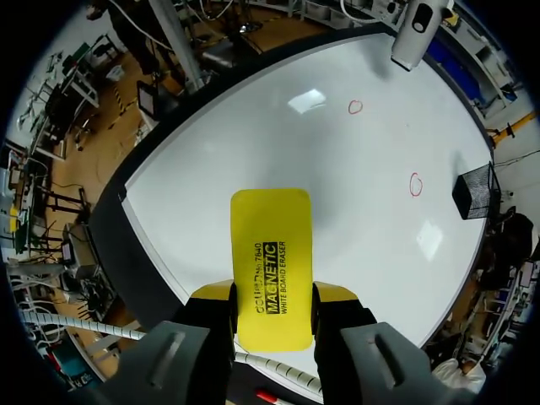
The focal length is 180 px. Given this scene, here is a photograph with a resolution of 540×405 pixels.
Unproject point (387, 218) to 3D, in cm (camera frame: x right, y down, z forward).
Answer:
(15.4, 1.7, 20.6)

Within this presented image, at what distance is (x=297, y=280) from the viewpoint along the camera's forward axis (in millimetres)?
90

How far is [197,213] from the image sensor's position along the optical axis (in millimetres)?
209

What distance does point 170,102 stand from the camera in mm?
735

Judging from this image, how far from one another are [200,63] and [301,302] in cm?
134.2

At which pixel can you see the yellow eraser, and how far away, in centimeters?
(270, 254), 9.3 centimeters

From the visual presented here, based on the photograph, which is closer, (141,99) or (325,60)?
(325,60)

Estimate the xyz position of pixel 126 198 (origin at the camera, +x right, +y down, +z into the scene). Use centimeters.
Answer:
(-23.7, -1.3, 21.3)

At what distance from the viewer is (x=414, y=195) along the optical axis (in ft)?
0.69

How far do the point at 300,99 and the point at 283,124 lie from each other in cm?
5.7

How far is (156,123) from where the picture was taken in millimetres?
718

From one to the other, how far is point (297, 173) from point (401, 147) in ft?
0.60

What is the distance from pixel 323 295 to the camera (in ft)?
0.27

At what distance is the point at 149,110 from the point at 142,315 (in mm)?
976

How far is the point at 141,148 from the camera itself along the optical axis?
0.748 ft

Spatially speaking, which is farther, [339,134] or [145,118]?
[145,118]

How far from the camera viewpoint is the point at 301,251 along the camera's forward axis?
0.09 metres
